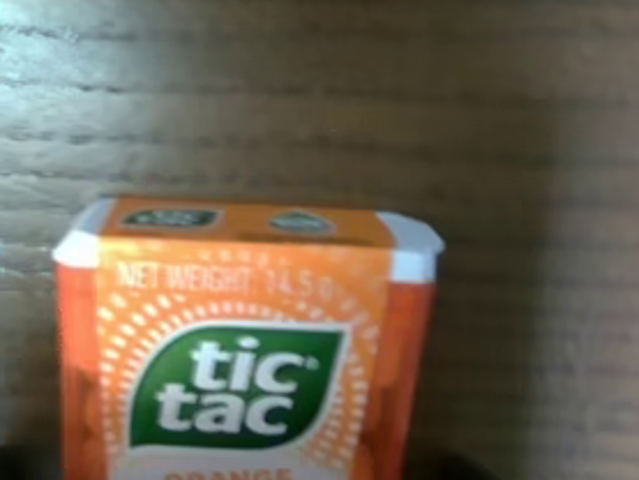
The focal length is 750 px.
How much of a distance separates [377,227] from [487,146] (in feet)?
0.057

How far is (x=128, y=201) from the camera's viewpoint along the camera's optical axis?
0.081 m

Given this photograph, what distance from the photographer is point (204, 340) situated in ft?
0.235

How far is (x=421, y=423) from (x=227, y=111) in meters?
0.046

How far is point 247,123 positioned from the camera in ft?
0.269

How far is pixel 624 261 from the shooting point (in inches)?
3.72

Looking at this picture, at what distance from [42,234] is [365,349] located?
3.8 centimetres

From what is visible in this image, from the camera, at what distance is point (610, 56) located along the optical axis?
0.284 ft

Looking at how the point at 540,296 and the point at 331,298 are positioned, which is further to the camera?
the point at 540,296

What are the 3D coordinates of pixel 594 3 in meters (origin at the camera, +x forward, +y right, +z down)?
(0.084, 0.029, -0.025)

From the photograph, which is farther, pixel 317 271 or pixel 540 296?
pixel 540 296

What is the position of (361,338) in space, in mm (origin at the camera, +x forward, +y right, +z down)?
(74, 4, 9)

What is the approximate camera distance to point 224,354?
72 millimetres

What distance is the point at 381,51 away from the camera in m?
0.082

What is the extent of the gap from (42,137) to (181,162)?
0.016 metres

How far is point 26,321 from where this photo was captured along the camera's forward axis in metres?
0.085
